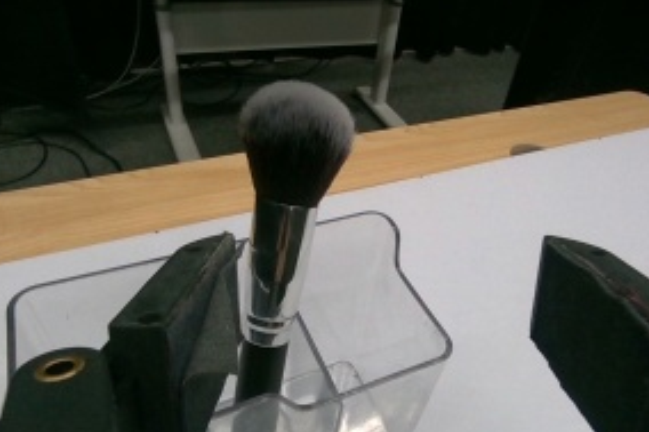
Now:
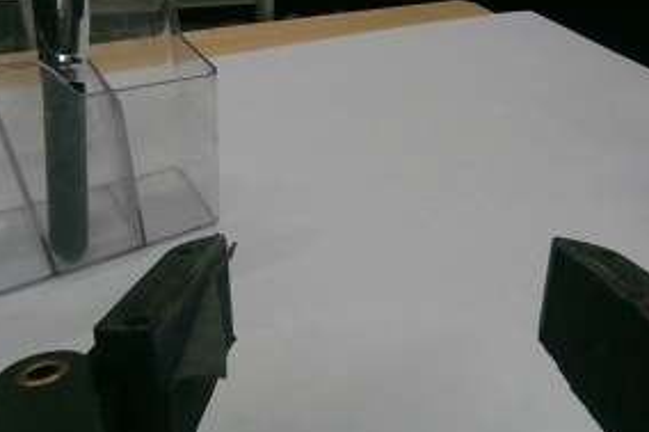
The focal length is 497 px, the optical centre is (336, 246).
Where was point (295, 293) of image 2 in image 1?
out of view
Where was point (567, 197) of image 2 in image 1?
out of view
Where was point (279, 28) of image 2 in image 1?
[436, 133]
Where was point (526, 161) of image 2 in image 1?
out of view
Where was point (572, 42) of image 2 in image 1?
out of view
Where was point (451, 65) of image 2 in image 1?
[643, 201]
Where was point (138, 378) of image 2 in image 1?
on the gripper
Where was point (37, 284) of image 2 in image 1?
out of view
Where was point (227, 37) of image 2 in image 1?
[384, 146]
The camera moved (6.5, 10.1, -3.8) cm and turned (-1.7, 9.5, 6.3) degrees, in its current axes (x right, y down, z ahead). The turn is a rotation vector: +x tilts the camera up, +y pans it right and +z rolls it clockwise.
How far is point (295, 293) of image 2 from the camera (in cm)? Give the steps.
Match in image 1: out of view, so can't triangulate
Depth ≈ 24.0 cm
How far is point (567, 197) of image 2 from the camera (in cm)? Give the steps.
Match in image 1: out of view, so can't triangulate
Depth ≈ 33.8 cm
